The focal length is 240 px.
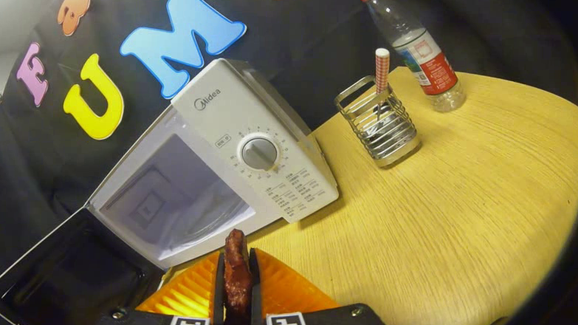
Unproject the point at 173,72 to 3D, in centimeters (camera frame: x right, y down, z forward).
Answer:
(-33.6, -31.6, 61.7)

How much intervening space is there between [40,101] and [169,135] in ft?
3.456

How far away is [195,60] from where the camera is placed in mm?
609

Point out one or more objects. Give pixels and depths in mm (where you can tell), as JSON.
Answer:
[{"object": "wooden worktop", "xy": [459, 213]}, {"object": "orange plate", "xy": [193, 295], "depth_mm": 85}, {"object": "microwave", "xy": [230, 154], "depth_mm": 272}, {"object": "dark food", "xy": [237, 276]}]

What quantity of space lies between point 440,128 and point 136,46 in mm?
834

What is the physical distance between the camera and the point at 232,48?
0.600m

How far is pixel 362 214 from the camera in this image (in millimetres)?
282

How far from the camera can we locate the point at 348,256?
236 millimetres

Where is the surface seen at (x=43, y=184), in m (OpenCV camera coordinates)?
(-1.133, 0.135, 0.694)

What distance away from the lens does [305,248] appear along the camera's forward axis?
29.1cm

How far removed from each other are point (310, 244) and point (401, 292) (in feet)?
0.500

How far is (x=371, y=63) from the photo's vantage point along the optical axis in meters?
0.620

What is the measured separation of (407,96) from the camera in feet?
1.444

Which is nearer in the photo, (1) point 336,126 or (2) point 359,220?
(2) point 359,220

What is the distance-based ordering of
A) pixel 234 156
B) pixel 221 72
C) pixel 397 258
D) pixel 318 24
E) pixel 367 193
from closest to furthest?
1. pixel 397 258
2. pixel 221 72
3. pixel 234 156
4. pixel 367 193
5. pixel 318 24

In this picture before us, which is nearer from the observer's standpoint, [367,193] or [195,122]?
[195,122]

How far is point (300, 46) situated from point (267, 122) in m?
0.470

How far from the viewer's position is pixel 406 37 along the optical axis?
9.73 inches
